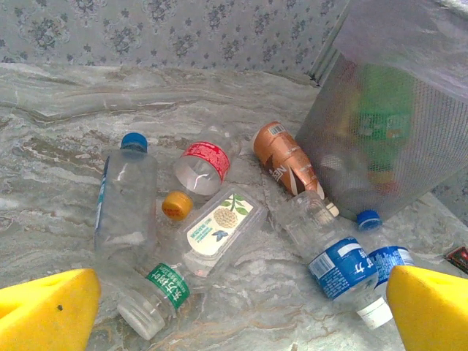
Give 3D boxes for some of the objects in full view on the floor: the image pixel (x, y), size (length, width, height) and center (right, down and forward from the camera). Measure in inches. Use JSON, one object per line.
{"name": "clear plastic bottle", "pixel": [124, 233], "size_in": [6.2, 2.0, 2.2], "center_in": [-4.4, 0.8, 12.0]}
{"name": "clear plastic bottle", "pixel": [209, 239], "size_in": [6.1, 2.4, 2.6], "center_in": [-1.6, 3.1, 10.9]}

